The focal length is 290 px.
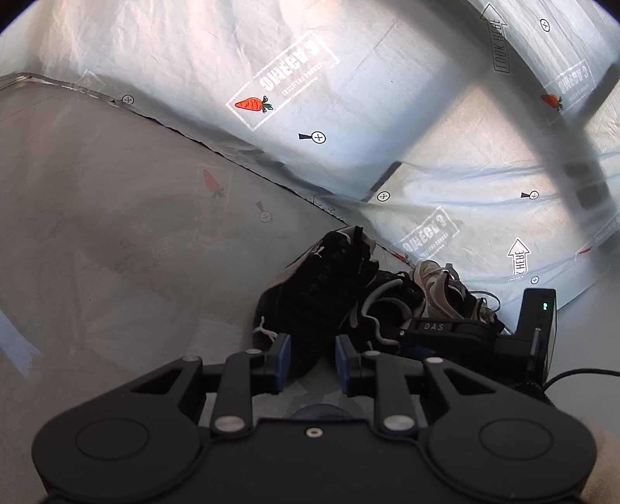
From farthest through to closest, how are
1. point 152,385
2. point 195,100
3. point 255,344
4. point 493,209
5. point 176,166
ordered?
point 493,209
point 195,100
point 176,166
point 255,344
point 152,385

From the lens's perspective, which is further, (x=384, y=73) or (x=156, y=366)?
(x=384, y=73)

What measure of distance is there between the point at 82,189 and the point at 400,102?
510 millimetres

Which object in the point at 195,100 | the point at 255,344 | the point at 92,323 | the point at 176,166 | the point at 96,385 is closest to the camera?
the point at 96,385

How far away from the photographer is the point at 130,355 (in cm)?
20.2

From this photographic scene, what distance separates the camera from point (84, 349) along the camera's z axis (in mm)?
176

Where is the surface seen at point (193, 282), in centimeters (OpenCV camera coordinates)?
(-13.1, 1.5, 28.9)

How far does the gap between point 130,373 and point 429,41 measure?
60.6 centimetres

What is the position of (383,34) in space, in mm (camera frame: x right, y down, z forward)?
(111, -385, 351)

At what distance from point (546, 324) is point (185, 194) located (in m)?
0.439

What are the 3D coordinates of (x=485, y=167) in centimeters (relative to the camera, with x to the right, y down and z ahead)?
(35.0, -20.9, 49.7)

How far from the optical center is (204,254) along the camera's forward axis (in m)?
0.322

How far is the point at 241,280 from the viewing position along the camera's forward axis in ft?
1.087

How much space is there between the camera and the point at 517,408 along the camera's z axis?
55 millimetres

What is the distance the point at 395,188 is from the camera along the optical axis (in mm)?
571

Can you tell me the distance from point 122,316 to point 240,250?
0.584ft

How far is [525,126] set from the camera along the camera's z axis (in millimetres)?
417

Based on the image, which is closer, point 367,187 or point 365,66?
point 365,66

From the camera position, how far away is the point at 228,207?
40.2 cm

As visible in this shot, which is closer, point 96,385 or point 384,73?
point 96,385

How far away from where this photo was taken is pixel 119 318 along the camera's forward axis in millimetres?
214

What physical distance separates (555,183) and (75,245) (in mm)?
873

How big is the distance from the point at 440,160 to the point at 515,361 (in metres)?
0.450
